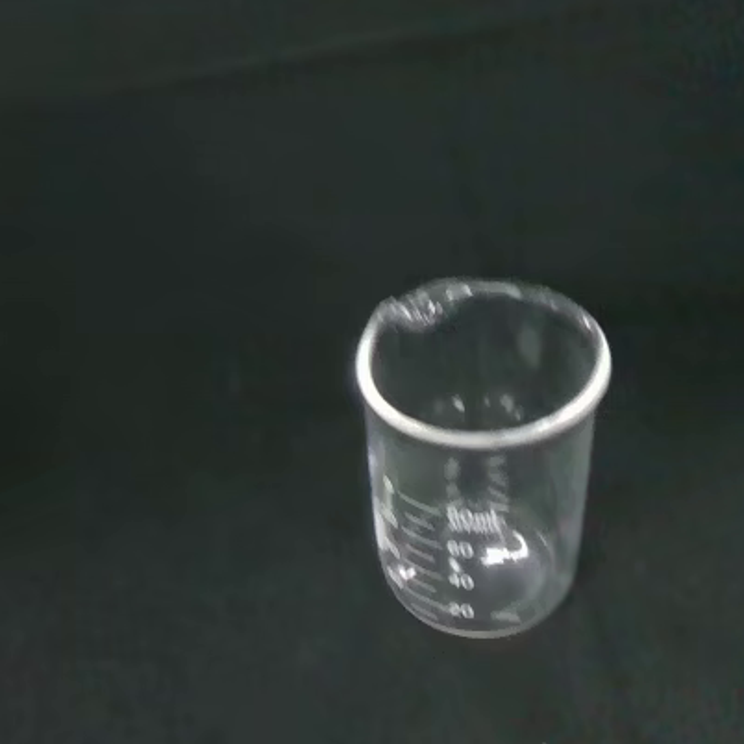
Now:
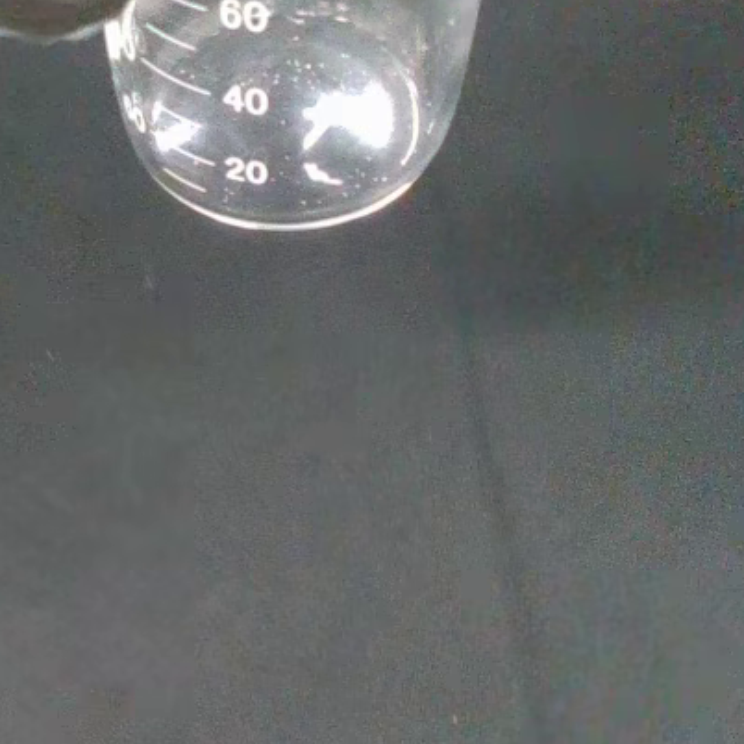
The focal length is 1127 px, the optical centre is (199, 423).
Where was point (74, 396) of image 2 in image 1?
[173, 480]
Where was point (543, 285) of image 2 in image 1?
hidden
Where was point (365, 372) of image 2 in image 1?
hidden
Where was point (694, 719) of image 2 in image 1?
out of view
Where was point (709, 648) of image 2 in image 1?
out of view
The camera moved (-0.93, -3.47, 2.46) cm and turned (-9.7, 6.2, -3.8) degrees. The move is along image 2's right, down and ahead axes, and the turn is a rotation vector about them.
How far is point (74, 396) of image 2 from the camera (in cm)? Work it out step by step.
Same point in image 1: (173, 480)
Lens distortion: small
Without the rotation = (173, 480) rotated by (9.7, -6.2, 3.8) degrees = (52, 282)
Parallax in y = 282 - 396 = -114 px
Pixels from centre = 282 - 423 = -141 px
Depth = (focal length · move down - pixels from centre · move ahead) / parallax = (1127 · (-3.47) - (-141) · 2.46) / (-114) = (-3910.69 - (-346.86)) / (-114) = -3563.83 / (-114) = 31.3 cm
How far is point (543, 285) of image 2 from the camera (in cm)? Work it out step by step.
Same point in image 1: hidden, so can't triangulate
Estimated depth ≈ 32.5 cm
